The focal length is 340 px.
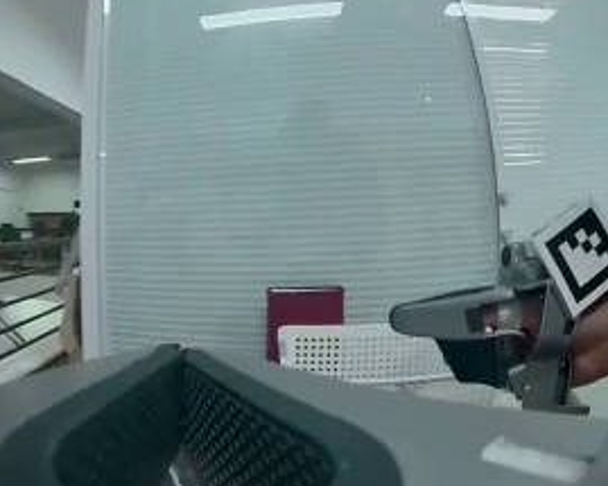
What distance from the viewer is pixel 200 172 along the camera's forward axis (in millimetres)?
869

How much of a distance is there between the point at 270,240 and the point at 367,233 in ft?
0.827

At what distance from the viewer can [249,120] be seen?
0.875 m

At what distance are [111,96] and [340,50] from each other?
0.679 meters

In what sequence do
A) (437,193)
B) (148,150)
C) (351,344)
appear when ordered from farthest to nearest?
(437,193) → (148,150) → (351,344)

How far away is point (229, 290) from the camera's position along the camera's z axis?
900 mm

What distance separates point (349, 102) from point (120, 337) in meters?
0.917

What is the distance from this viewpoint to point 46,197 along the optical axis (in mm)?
1428

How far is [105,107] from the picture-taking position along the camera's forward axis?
821 mm

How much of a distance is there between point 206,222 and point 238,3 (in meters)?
0.658

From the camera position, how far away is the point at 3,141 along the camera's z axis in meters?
1.388

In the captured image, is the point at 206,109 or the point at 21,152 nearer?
the point at 206,109

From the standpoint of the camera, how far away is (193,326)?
896mm

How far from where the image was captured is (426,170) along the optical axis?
3.064ft

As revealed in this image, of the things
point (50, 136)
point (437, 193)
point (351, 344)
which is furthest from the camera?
point (50, 136)

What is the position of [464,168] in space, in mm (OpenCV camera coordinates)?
(444, -188, 945)

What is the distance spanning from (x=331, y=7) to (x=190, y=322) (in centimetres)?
97.7

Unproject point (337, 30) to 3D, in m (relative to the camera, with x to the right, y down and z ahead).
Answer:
(0.129, -0.586, 0.882)

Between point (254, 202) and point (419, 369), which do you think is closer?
point (419, 369)

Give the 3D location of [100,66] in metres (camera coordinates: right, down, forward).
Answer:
(-0.580, -0.528, 0.797)

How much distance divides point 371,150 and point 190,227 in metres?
0.522

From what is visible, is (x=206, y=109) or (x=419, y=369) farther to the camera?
(x=206, y=109)

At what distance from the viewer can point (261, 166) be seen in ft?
2.908
